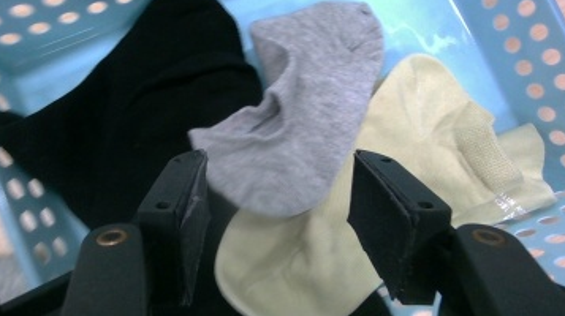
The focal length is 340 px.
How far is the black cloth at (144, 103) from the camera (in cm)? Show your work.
Physical span ≈ 12.4 cm
Endpoints: (41, 181), (238, 35)
Span in the image = √((238 - 41)² + (181 - 35)²) = 245 px
Distance from the camera = focal length × physical span / span in the image = 340 × 12.4 / 245 = 17.2 cm
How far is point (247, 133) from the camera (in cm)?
16.8
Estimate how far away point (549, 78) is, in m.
0.19
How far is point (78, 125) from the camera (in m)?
0.16
